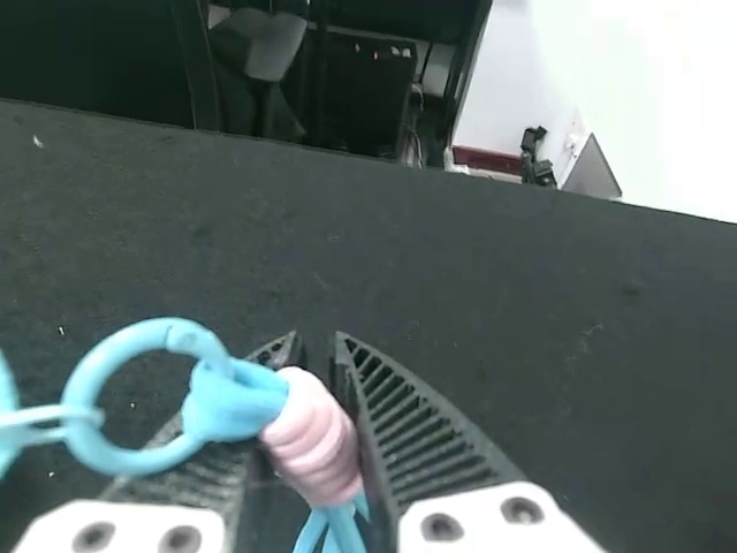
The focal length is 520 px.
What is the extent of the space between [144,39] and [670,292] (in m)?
0.59

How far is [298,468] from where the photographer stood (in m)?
0.10

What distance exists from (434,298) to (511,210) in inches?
4.31

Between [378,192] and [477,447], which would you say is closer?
[477,447]

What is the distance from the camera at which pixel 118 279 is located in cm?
29.0

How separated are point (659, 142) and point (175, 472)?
1.18m

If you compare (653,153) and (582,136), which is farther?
(582,136)

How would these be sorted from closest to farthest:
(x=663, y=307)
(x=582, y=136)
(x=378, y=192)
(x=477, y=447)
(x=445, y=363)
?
(x=477, y=447) → (x=445, y=363) → (x=663, y=307) → (x=378, y=192) → (x=582, y=136)

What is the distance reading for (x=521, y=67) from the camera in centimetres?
160.8

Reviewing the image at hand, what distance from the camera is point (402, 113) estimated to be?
65.56 inches

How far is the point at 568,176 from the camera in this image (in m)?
1.43

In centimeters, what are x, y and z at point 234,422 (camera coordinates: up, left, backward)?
(-2.7, 2.3, -9.2)

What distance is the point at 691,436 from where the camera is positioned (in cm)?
25.7

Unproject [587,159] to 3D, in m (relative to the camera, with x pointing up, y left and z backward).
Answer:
(0.278, -0.568, -1.317)

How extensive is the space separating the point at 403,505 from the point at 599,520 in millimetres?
183

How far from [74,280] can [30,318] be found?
0.098 ft

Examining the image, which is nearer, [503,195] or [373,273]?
[373,273]

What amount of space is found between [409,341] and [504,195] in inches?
6.28

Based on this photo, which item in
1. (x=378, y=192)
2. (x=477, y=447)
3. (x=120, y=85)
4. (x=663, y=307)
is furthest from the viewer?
(x=120, y=85)

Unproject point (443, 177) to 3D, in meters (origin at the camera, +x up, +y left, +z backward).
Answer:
(0.069, -0.061, -0.390)

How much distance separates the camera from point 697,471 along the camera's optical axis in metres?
0.24

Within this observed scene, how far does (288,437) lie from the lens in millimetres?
98

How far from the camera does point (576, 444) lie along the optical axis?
0.813 feet
